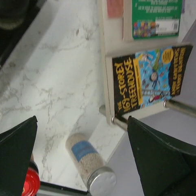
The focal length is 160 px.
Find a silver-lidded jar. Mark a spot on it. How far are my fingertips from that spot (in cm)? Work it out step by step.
Where the fingertips would meet: pixel (81, 120), depth ≈ 14.9 cm
Silver-lidded jar: pixel (86, 158), depth ≈ 32.5 cm
Forward = object depth - fingertip depth = 32.5 - 14.9 = 17.6 cm
Right of the fingertips ≈ 0.8 cm
Down from the fingertips ≈ 10.2 cm
Total distance = √(forward² + right² + down²) = √(17.6² + 0.8² + 10.2²) = 20.4 cm
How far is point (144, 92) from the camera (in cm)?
35.0
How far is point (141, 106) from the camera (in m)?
0.36
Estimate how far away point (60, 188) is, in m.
0.45
